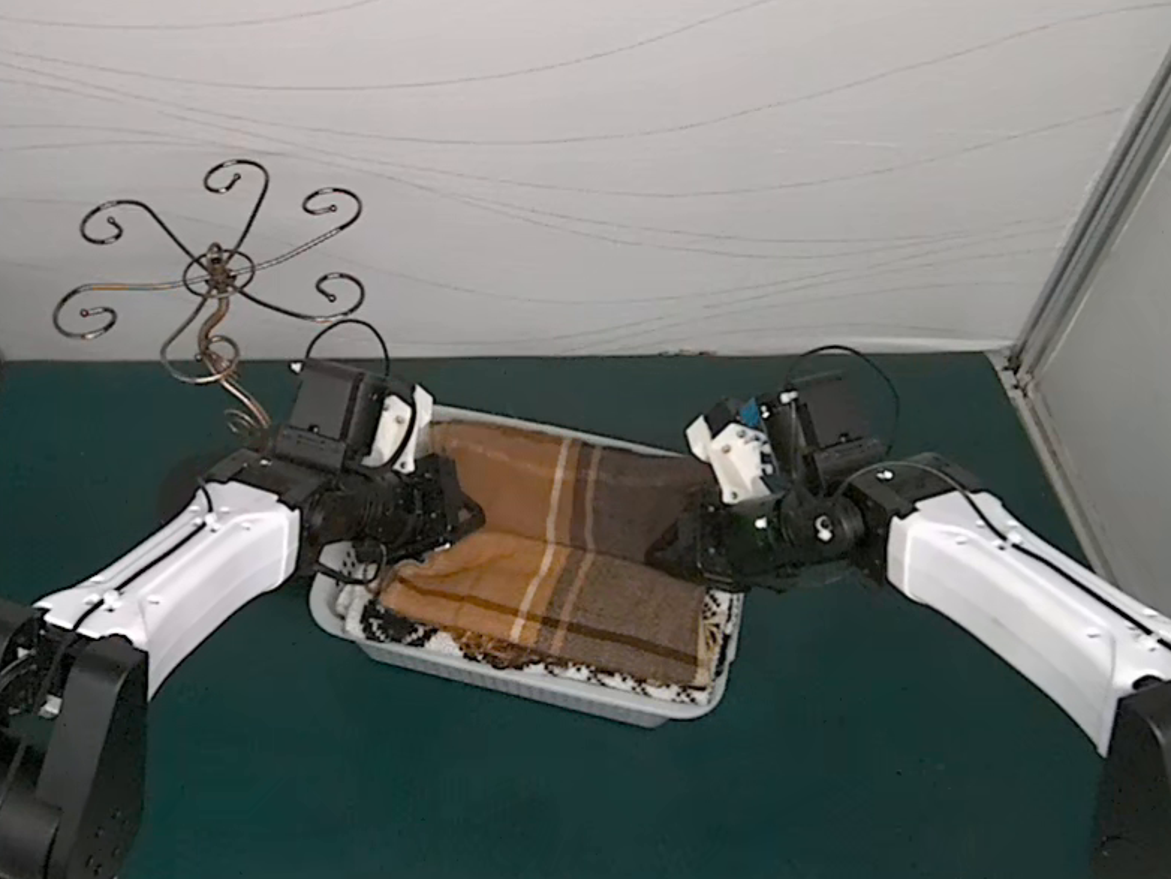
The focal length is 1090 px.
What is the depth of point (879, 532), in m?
0.65
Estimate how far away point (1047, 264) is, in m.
1.17
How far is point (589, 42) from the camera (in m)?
0.97
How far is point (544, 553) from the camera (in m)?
0.88
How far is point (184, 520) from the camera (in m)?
0.63
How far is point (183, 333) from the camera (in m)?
0.81
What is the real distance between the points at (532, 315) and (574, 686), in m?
0.48
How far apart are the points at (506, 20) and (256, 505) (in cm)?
52.8
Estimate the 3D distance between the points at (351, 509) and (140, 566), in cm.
18.0
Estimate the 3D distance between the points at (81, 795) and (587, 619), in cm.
42.9
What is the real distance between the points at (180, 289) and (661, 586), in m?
0.44
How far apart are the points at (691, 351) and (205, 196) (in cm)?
60.9
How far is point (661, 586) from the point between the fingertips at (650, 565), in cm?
4.6
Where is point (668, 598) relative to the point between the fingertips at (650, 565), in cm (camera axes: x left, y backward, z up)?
-0.4, 5.7, -2.0
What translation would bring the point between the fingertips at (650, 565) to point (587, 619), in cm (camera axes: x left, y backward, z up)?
5.9, 7.1, -3.4
